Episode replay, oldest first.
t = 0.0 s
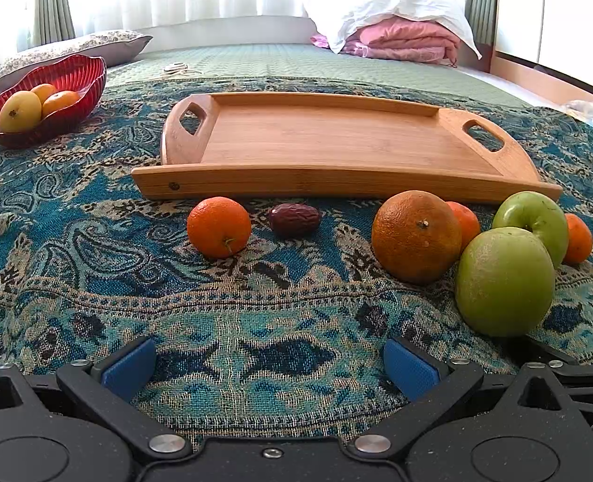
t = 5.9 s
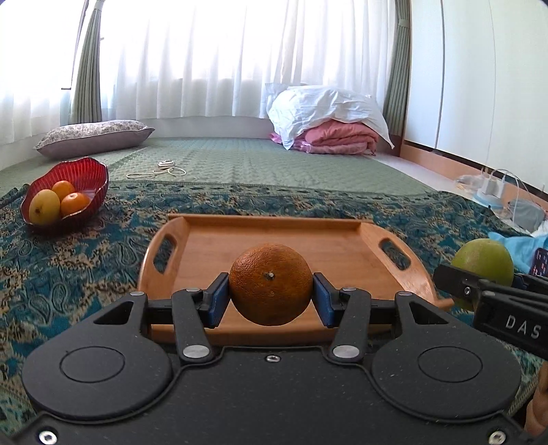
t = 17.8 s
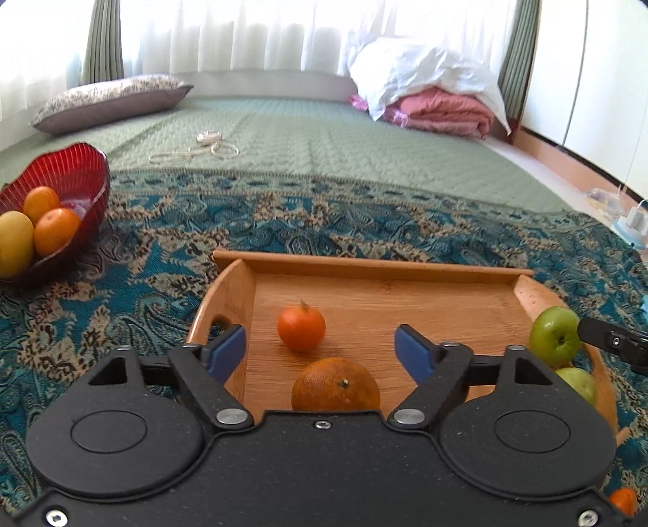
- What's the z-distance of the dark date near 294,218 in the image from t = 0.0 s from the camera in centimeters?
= 20.8
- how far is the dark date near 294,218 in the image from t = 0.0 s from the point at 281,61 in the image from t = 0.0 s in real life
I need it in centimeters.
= 92.8
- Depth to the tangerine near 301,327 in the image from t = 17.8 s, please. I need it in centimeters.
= 20.9
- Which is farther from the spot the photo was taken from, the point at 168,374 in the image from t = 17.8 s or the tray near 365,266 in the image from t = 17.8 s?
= tray near 365,266 in the image from t = 17.8 s
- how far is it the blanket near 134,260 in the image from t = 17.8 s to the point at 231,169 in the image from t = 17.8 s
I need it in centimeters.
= 27.0
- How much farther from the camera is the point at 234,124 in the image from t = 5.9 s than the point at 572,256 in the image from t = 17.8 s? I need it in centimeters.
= 121.6
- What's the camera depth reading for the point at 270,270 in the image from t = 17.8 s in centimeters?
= 28.2
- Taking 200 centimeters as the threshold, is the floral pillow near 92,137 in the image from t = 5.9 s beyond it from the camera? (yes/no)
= no
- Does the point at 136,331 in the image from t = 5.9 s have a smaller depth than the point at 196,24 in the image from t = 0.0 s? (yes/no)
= yes
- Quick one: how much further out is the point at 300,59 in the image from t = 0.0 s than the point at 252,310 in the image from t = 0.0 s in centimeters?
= 86.4
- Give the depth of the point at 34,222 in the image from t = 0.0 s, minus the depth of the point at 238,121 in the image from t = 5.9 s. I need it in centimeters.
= -143.7
